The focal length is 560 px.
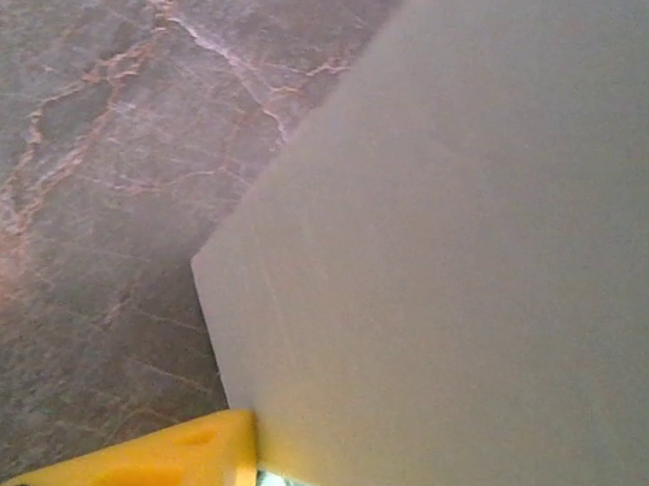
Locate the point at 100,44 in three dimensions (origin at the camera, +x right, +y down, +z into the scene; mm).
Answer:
(-45, -40, 110)

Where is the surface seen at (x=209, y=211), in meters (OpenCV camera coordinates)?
(-0.024, -0.007, 0.115)

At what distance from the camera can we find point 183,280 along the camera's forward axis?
111 millimetres

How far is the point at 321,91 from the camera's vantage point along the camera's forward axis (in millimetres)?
131

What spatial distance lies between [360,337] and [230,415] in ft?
0.118

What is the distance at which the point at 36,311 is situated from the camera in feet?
0.324

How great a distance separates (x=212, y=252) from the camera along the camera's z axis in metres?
0.100

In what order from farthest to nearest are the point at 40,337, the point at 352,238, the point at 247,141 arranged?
1. the point at 247,141
2. the point at 40,337
3. the point at 352,238

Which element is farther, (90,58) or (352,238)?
(90,58)

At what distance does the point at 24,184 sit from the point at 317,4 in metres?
0.079

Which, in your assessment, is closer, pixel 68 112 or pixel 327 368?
pixel 327 368

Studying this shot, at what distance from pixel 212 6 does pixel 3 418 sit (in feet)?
0.298

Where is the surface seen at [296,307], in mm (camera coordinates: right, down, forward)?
(-4, 8, 75)

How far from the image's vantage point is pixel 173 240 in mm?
111

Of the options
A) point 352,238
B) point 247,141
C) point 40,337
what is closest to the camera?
point 352,238

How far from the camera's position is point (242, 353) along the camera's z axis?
3.74 inches

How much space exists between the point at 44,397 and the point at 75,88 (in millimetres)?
57

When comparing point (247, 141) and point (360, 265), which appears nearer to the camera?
point (360, 265)

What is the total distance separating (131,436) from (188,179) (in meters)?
0.050

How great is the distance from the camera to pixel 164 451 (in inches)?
3.03

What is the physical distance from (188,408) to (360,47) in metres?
0.093

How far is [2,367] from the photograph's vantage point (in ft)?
0.313

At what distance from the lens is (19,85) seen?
10.3cm
